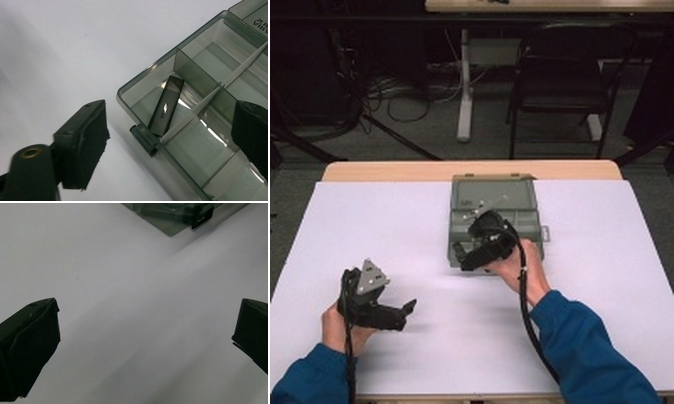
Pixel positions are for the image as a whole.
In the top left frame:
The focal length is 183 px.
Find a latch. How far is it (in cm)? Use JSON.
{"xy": [144, 140], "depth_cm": 13.1}
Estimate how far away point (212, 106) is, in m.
0.172
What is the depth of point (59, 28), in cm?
21.4
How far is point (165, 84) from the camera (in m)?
0.177
